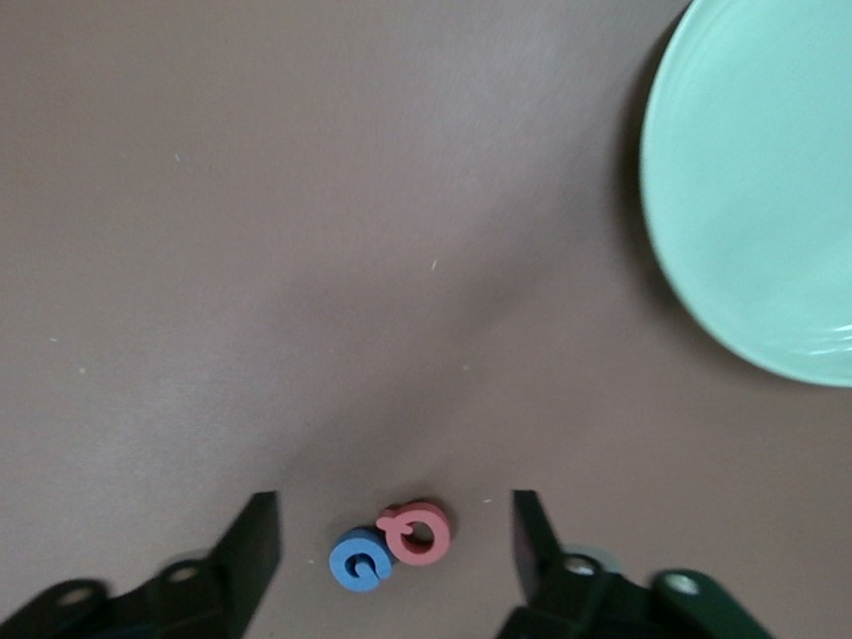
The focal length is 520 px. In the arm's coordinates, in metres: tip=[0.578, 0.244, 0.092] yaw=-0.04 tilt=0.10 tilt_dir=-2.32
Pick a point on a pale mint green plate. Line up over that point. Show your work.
Pale mint green plate: pixel (747, 136)
Where the gripper would land: (417, 405)
Error right in the image ~ 0.146 m
Error up in the image ~ 0.124 m
Image right, in the arm's axes = (cos(yaw), sin(yaw)) = (cos(-0.04), sin(-0.04)) = (0.999, -0.040)
Image up, in the arm's axes = (-sin(yaw), cos(yaw)) = (0.040, 0.999)
Move = error right * image right + error up * image up = 0.146 * (0.999, -0.040) + 0.124 * (0.040, 0.999) = (0.151, 0.118) m
Target = tip + move = (0.578, 0.244) + (0.151, 0.118) = (0.729, 0.362) m
Length of the move = sqrt(0.151**2 + 0.118**2) = 0.192 m
Lined up to begin with (within 0.02 m)? 0.192 >= 0.02, so no
